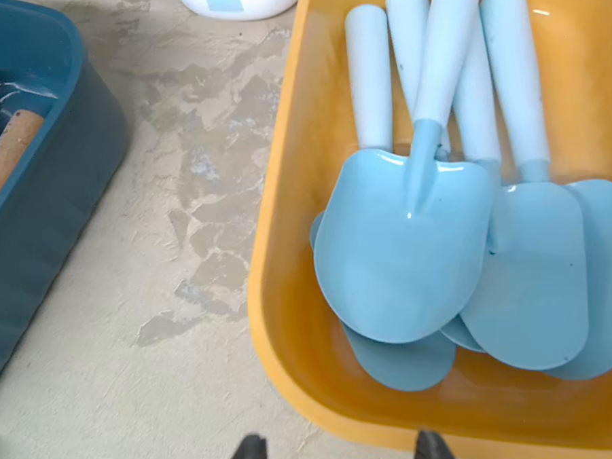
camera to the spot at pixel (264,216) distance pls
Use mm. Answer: 181 mm
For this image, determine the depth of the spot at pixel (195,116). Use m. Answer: 0.296 m
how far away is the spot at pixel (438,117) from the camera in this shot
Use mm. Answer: 216 mm
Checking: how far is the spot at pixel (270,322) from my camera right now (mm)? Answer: 172 mm
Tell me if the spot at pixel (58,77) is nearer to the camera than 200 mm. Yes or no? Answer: no
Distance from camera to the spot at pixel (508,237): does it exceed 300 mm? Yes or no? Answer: no
